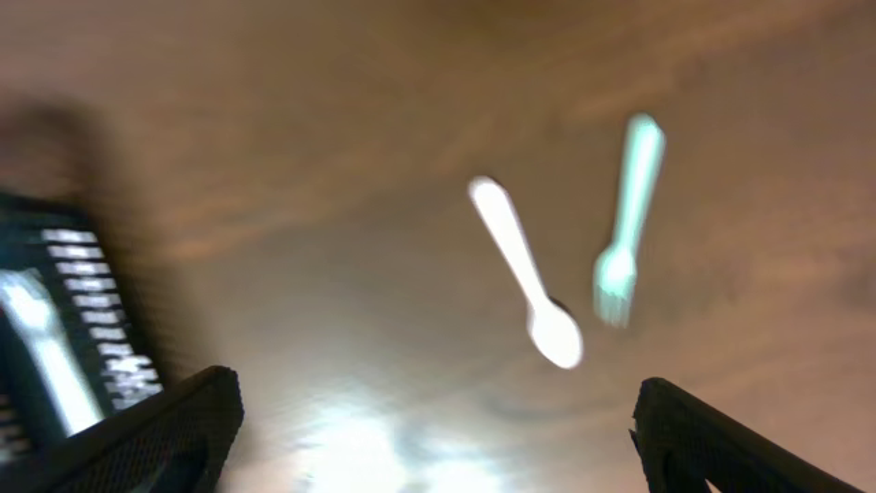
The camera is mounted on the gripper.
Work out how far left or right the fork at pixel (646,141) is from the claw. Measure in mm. right: 163 mm
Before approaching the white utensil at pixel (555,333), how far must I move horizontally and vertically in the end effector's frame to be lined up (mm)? right: 94 mm, then down: 138 mm
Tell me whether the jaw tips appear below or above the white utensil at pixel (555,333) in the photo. below
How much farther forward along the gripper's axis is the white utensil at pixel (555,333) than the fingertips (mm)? approximately 219 mm
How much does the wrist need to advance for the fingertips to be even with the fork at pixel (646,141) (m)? approximately 0.275 m
